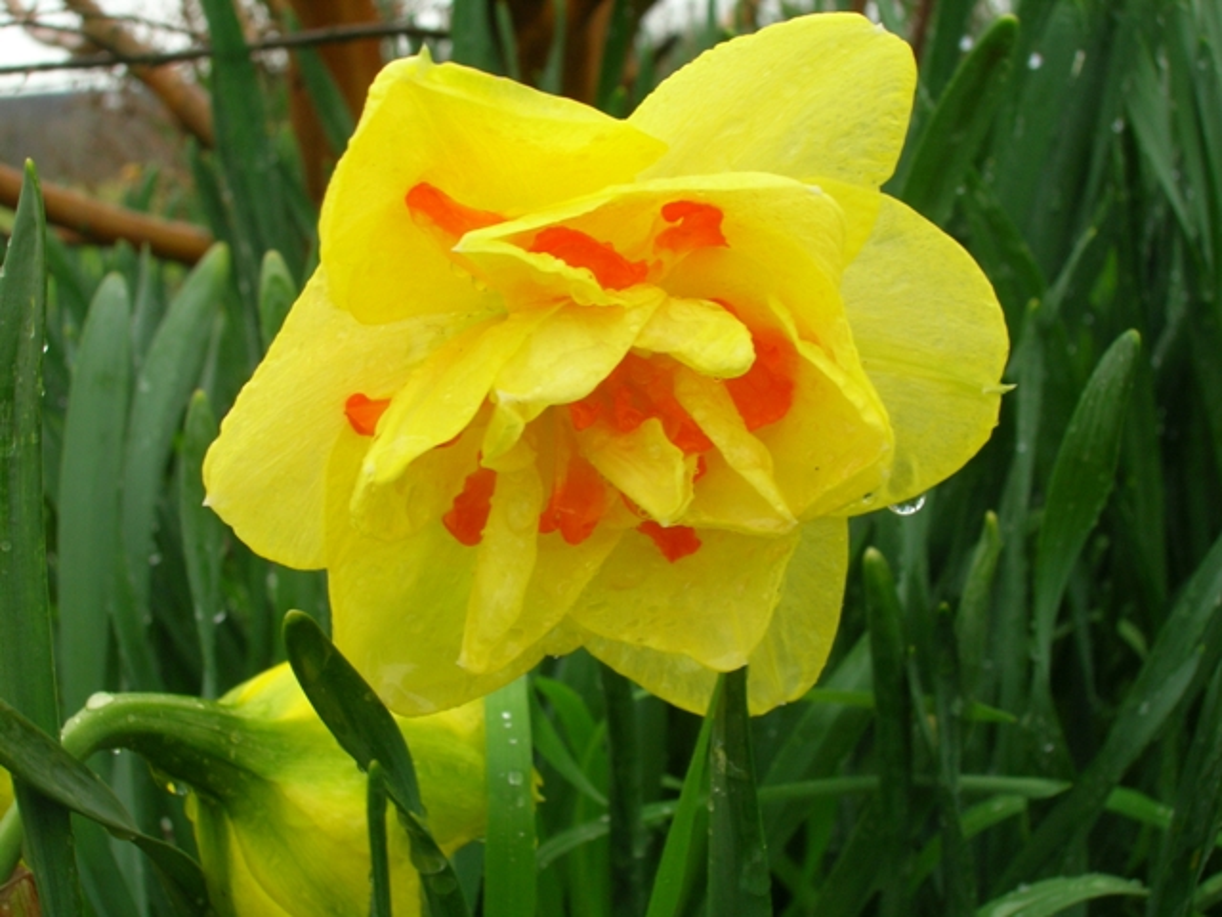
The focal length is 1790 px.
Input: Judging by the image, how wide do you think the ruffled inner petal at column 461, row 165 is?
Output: About 3.2 centimeters.
